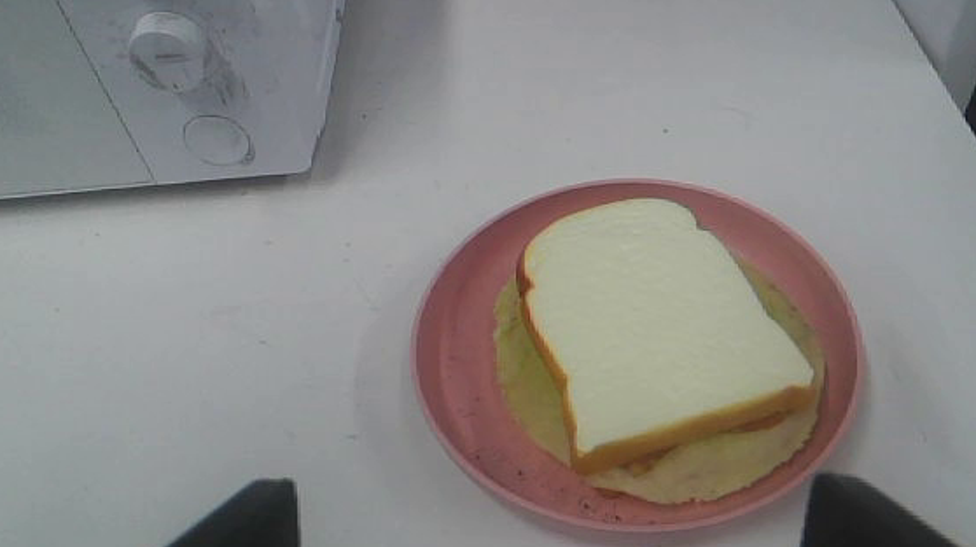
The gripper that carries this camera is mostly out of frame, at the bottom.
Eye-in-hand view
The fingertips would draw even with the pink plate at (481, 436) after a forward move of 25.8 cm.
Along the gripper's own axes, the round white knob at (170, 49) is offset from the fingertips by 17.8 cm to the left, 3.9 cm up and 35.3 cm forward.
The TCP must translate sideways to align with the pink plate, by 2.6 cm to the left.
